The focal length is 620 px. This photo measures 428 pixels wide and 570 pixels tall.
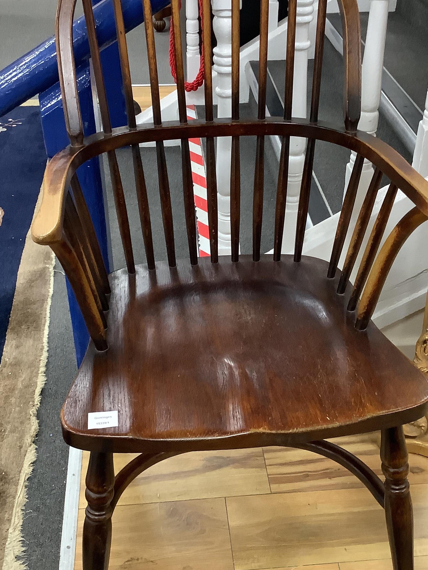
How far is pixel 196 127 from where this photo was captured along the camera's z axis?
1.07 metres

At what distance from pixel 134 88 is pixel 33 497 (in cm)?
221

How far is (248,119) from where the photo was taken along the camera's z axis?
42.9 inches

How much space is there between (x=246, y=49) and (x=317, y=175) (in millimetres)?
744

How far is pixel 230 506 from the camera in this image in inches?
50.6

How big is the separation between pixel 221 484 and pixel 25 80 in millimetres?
891

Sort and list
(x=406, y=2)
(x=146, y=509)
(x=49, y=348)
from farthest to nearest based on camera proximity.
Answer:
1. (x=406, y=2)
2. (x=49, y=348)
3. (x=146, y=509)

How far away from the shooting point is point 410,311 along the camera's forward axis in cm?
147

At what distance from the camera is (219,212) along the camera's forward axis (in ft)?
4.65

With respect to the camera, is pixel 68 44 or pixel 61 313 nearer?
pixel 68 44

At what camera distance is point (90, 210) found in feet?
4.03

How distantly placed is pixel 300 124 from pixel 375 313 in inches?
22.1

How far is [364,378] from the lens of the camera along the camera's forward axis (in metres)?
0.90

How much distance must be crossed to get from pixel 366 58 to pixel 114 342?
73cm

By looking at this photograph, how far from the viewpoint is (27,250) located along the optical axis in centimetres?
209

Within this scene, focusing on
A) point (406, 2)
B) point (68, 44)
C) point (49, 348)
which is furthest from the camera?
point (406, 2)

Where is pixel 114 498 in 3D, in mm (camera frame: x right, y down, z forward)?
(-162, 348, 1017)

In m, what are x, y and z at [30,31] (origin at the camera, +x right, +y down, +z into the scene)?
(-1.17, -1.63, 3.97)

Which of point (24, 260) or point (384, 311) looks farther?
point (24, 260)

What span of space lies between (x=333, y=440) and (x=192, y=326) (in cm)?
61

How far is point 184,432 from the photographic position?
0.83m

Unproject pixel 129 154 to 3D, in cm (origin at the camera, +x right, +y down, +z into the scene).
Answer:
(-32, -49, 232)

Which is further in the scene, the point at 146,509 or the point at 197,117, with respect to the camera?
the point at 197,117
